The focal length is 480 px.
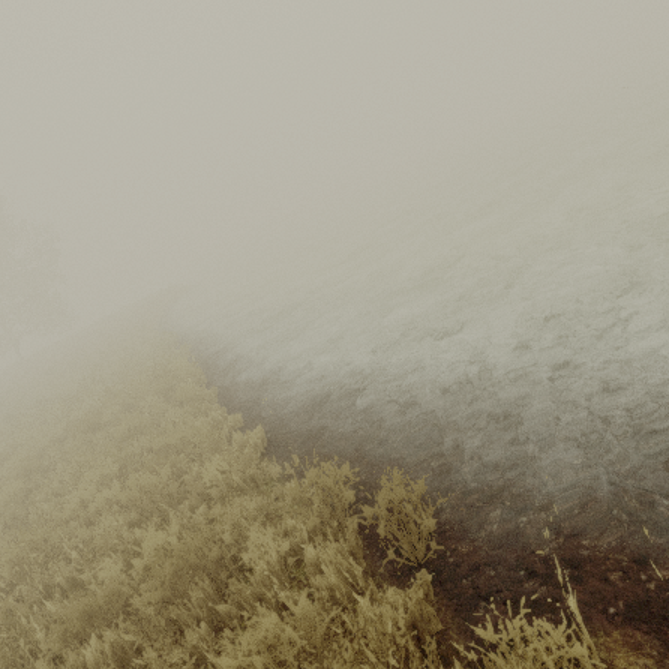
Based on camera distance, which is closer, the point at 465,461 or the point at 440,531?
the point at 440,531

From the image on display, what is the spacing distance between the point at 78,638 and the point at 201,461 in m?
2.98

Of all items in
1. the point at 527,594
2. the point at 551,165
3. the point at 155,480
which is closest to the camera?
the point at 527,594

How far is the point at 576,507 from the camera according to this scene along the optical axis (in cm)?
377

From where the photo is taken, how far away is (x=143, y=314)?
28.0 metres

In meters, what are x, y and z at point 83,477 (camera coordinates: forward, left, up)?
(7.66, 4.00, -2.24)

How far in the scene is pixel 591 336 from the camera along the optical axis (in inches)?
232

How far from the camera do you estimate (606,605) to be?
306 centimetres

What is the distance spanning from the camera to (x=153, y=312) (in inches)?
1090

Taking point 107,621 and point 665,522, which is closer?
point 665,522

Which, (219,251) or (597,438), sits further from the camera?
(219,251)

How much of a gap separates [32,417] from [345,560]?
43.6ft

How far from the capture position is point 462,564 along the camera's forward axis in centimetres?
373

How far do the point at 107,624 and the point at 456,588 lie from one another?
317cm

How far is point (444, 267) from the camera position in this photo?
455 inches

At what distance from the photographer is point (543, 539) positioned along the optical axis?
3640 millimetres

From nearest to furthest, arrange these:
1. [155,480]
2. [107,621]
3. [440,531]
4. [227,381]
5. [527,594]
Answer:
[527,594]
[440,531]
[107,621]
[155,480]
[227,381]

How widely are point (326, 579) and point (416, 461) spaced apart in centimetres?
168

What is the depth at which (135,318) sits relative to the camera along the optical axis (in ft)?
95.9

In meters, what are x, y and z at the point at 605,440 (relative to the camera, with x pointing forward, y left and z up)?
(4.28, -2.26, -0.86)
